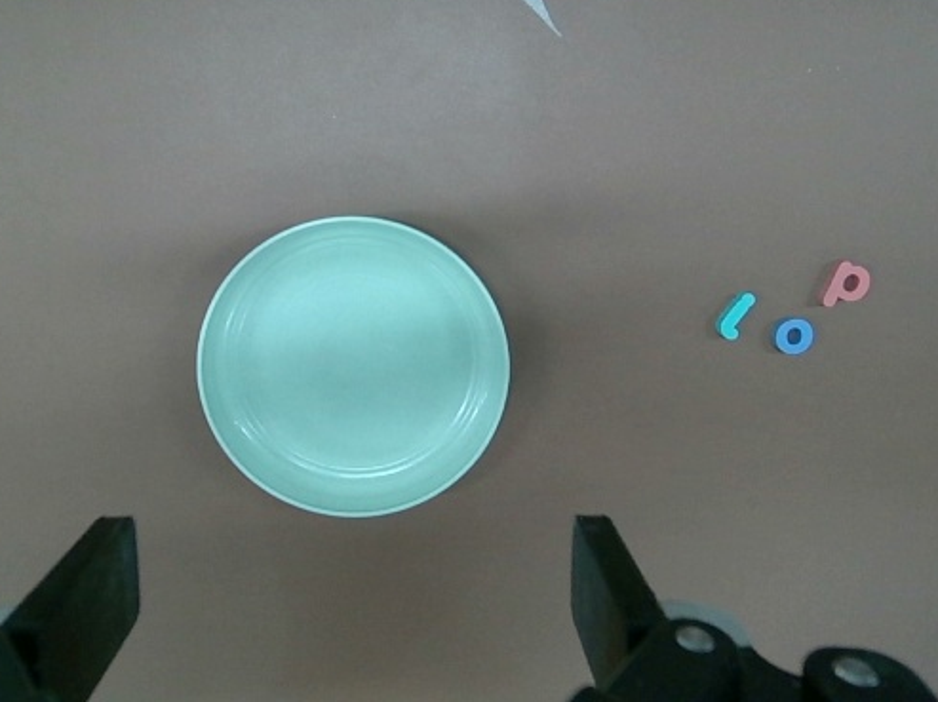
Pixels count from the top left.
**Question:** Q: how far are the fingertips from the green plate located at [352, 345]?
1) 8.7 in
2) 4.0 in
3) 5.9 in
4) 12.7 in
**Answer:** 4) 12.7 in

